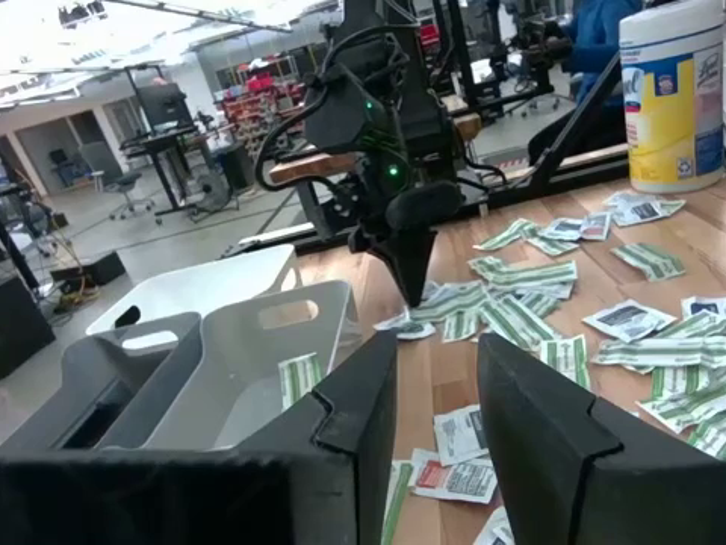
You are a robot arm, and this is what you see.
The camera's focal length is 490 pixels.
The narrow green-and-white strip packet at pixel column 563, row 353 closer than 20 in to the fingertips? Yes.
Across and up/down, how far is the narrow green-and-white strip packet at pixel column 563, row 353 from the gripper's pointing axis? 4.7 in right, 5.3 in down.
